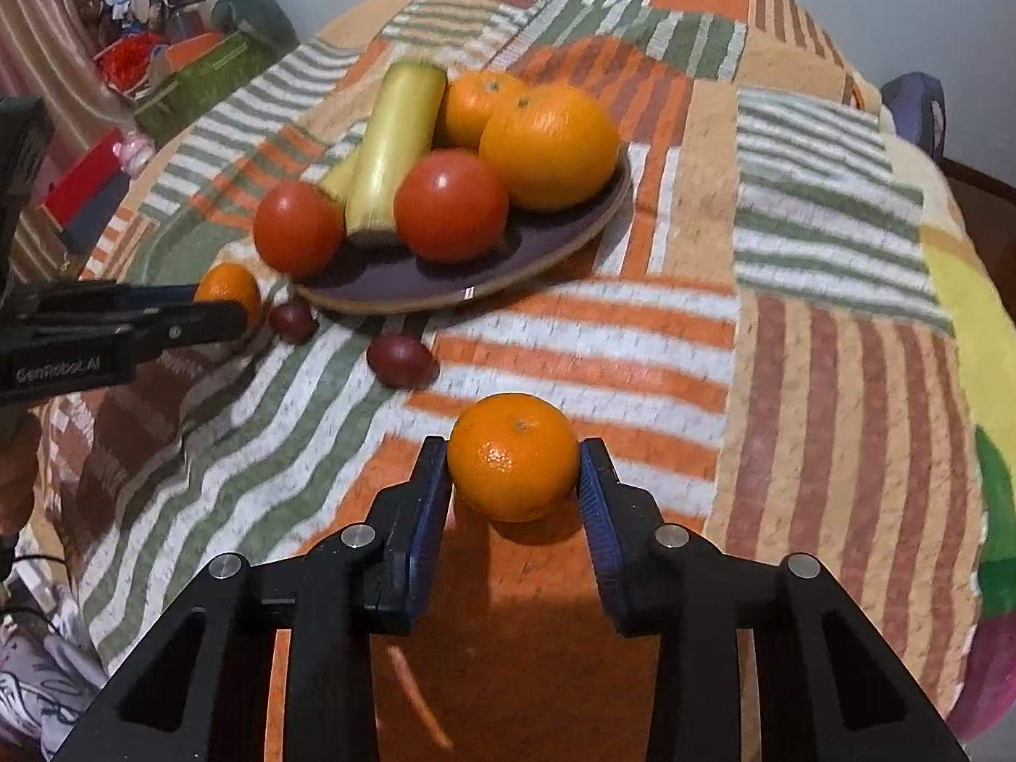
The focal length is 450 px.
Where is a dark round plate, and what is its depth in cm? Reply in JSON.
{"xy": [391, 280], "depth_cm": 20.3}
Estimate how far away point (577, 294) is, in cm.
17.5
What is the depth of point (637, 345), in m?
0.159
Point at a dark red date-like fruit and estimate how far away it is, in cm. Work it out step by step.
Location: (399, 362)
Edge pixels: (367, 361), (436, 361)
Apparent size = 436 - 367 = 69 px
Real size ≈ 2.7 cm
Distance from the camera = focal length · real size / apparent size = 450 · 2.7 / 69 = 17.6 cm
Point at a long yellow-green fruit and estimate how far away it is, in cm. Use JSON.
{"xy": [399, 129], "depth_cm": 20.3}
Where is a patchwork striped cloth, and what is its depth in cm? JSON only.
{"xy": [785, 342], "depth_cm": 14.8}
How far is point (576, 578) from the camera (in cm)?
11.5
